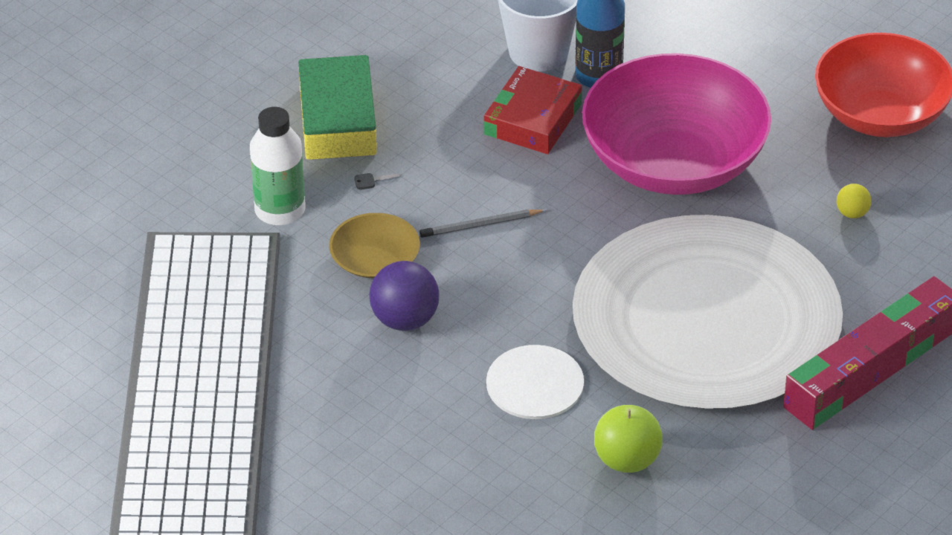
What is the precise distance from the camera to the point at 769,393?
2960 millimetres

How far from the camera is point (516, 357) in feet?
9.869

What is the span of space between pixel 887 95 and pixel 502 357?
1.775 ft

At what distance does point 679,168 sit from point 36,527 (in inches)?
29.89

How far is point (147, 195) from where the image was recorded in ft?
10.416

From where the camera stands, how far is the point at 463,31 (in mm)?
3347

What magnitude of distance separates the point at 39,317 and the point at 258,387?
0.241m

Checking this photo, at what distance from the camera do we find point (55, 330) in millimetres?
3043

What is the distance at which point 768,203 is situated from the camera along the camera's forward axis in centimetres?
316.0

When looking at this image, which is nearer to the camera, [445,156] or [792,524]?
[792,524]

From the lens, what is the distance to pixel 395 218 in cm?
312.2

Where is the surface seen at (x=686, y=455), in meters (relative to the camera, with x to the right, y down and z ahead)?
(0.193, 0.173, 2.926)

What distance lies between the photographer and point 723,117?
3223mm

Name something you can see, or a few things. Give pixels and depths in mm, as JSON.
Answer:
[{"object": "pencil", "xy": [478, 222], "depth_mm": 3134}]

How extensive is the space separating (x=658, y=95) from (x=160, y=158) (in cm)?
51.0

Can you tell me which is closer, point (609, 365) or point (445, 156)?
point (609, 365)

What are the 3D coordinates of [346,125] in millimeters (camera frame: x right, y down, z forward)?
(-129, -142, 3185)
